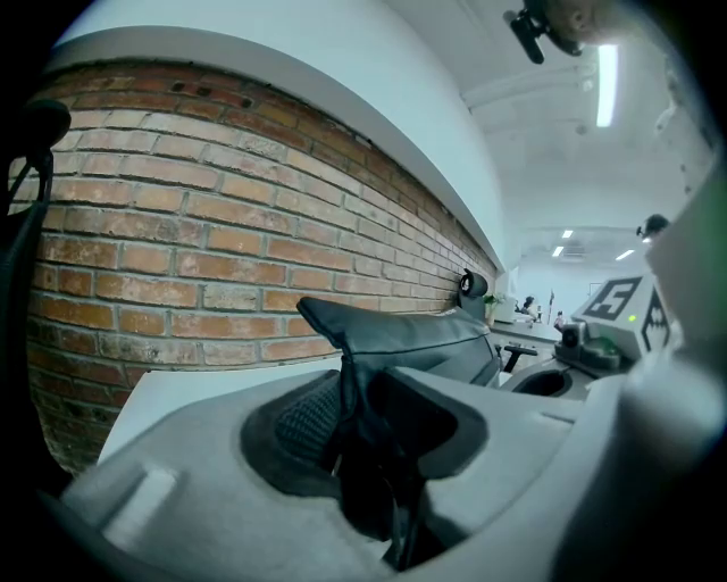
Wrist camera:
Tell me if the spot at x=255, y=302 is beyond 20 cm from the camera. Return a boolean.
True
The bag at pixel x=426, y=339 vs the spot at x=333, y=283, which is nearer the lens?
The bag at pixel x=426, y=339, I think.
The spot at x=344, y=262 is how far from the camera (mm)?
Maybe 472 mm.
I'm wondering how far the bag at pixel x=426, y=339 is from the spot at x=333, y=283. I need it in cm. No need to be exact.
Best guess: 34 cm.
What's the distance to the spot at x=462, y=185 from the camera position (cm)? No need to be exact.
Its depth is about 70 cm.
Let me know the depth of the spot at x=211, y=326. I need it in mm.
It's about 273 mm away.
